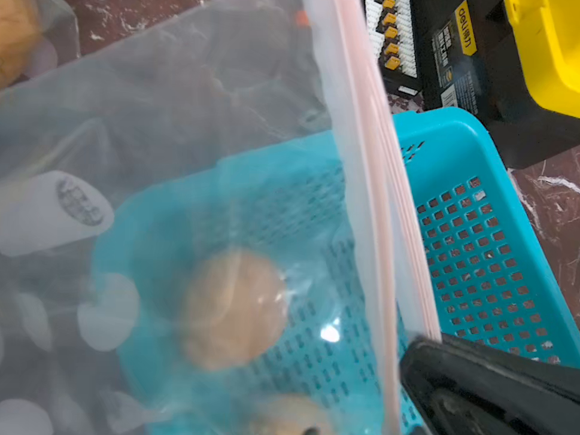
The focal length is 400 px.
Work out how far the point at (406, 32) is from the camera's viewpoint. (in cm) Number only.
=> 40.7
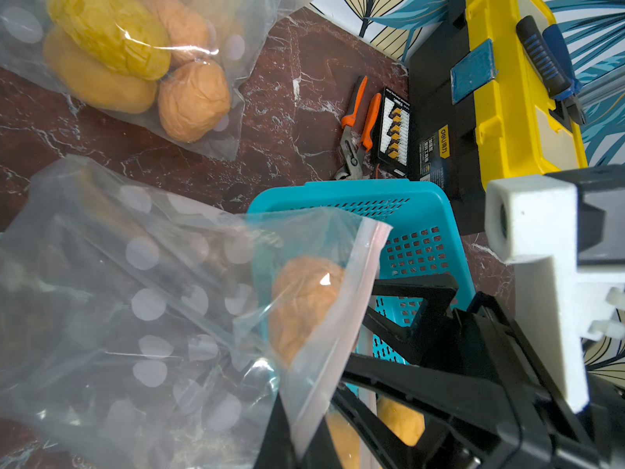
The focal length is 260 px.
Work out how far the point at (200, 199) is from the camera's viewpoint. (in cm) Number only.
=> 29.2
